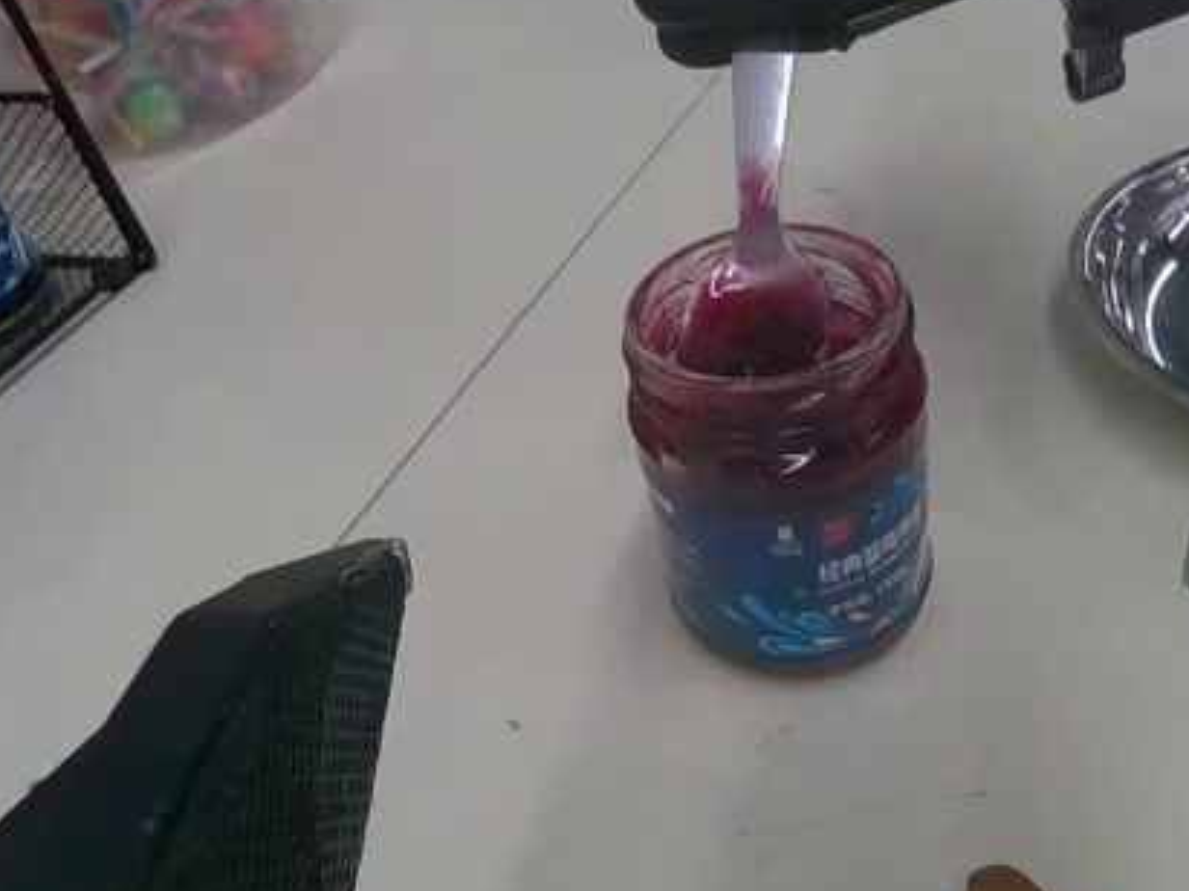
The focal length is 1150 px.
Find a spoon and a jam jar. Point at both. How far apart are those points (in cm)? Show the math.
Spoon: pixel (756, 319), depth: about 22.6 cm
Jam jar: pixel (788, 478), depth: about 21.3 cm
Gap in the image plane: about 3.2 cm
Depth gap = 22.6 - 21.3 = 1.3 cm
Straight-line distance = sqrt(gap in the image plane^2 + depth gap^2) = sqrt(3.2^2 + 1.3^2) = 3.5 cm
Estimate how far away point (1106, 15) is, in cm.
19.9
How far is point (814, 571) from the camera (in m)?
0.227
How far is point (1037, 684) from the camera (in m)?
0.245
